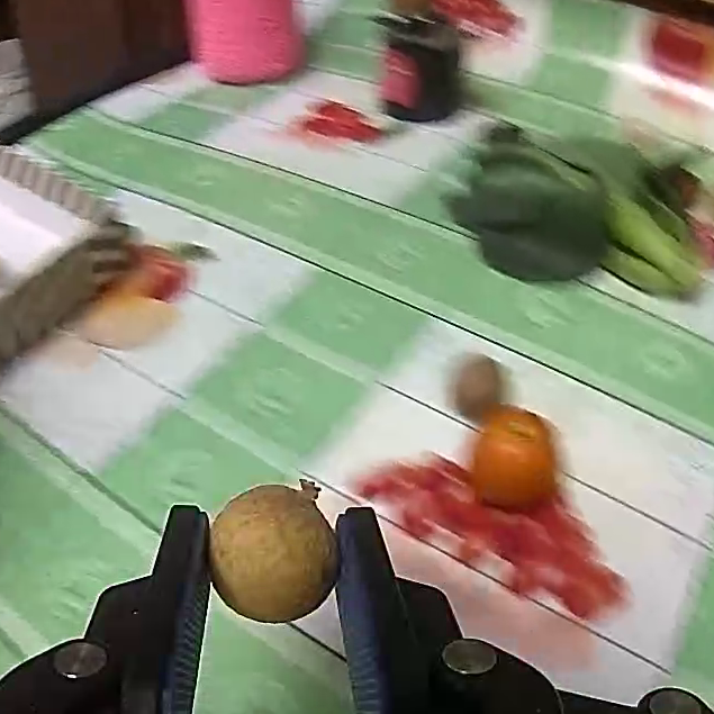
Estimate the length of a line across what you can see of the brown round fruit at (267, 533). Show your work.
Real span ~ 2.3 cm
Edge pixels: (258, 486), (285, 620)
Span in pixels = sqrt((285 - 258)**2 + (620 - 486)**2) = 137 px
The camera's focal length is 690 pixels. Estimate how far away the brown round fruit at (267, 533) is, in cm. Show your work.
Depth = focal length * real span / span in pixels = 690 * 2.3 / 137 = 11.6 cm
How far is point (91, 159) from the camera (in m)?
0.402
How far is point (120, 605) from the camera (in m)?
0.088
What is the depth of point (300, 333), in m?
0.279
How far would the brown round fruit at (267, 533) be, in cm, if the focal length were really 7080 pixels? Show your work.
Depth = focal length * real span / span in pixels = 7080 * 2.3 / 137 = 118.9 cm
